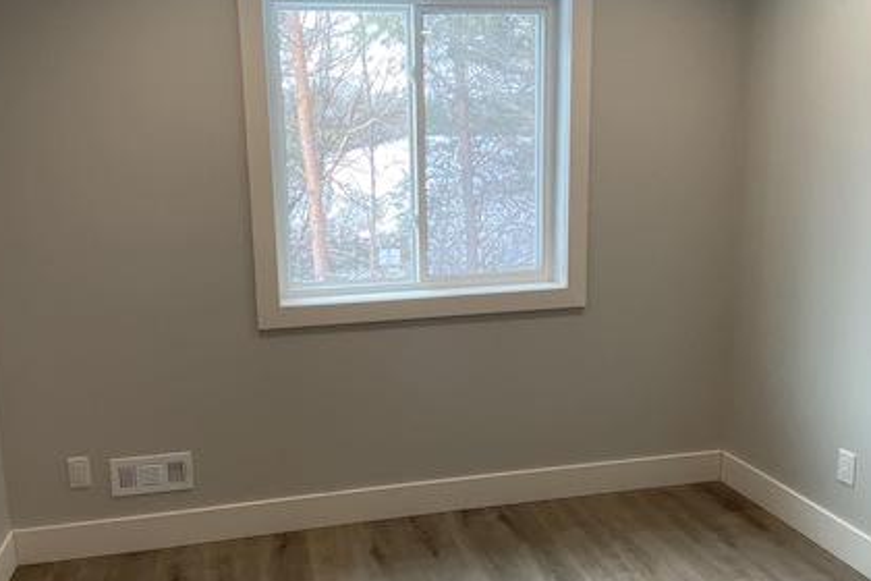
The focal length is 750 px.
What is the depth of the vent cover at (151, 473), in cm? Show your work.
Edge pixels: (109, 478), (193, 469)
Physical size ~ 30.2 cm
Apparent size = sqrt((193 - 109)**2 + (478 - 469)**2) = 84 px
Depth = focal length * physical size / apparent size = 750 * 30.2 / 84 = 269.6 cm
